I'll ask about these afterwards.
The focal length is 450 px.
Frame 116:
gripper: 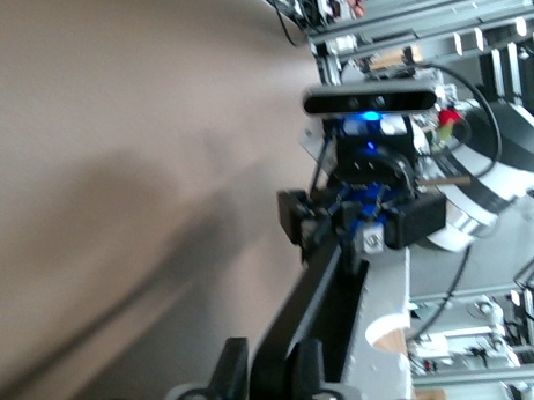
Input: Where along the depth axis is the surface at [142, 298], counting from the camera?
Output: approximately 34.9 cm
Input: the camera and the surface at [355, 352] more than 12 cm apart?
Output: yep
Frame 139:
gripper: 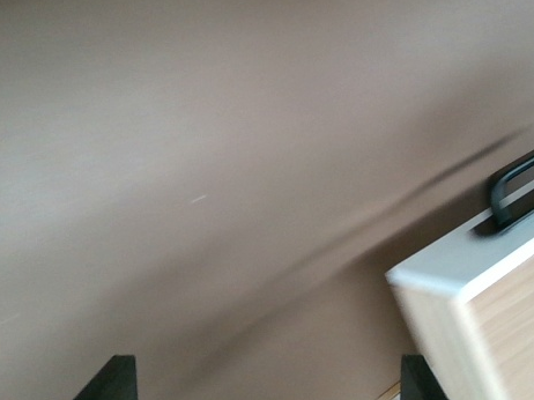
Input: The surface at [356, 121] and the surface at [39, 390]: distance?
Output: approximately 35.2 cm
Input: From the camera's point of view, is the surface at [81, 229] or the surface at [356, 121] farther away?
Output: the surface at [356, 121]
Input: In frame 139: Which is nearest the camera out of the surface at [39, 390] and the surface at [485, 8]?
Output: the surface at [39, 390]
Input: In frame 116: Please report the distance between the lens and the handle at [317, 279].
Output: approximately 19.9 cm
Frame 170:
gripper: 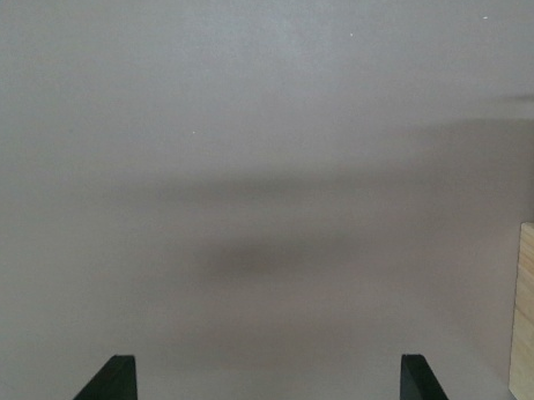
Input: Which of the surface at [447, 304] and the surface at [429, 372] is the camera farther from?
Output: the surface at [447, 304]
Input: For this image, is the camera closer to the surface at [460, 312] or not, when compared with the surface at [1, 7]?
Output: nope
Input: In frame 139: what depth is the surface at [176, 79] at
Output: approximately 38.1 cm
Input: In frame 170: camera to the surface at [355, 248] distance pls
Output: approximately 58.4 cm
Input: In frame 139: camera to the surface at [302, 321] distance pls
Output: approximately 42.0 cm
